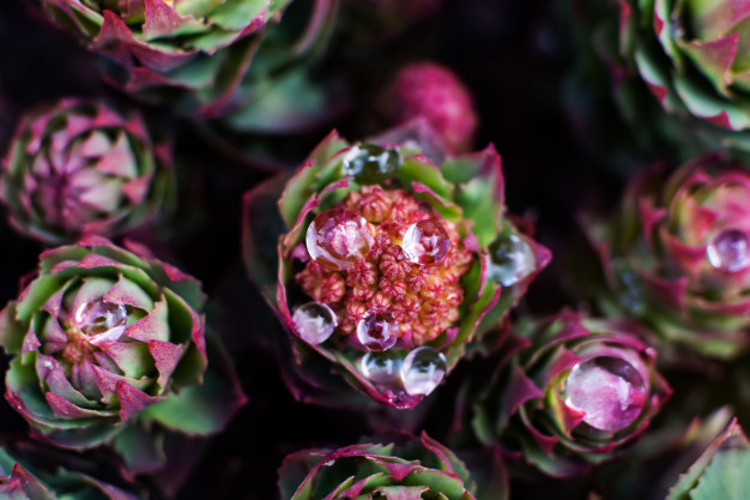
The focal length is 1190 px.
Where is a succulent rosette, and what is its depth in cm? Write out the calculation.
Location: (387, 261)
Edges: (246, 264), (548, 254)
Apparent size = √((548 − 246)² + (264 − 254)²) = 302 px
Actual size ≈ 2.2 cm
Distance = focal length × actual size / apparent size = 1190 × 2.2 / 302 = 8.7 cm
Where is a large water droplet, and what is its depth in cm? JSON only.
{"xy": [606, 392], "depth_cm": 8.6}
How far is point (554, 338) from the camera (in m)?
0.091
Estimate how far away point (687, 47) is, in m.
0.093
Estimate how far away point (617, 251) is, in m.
0.104
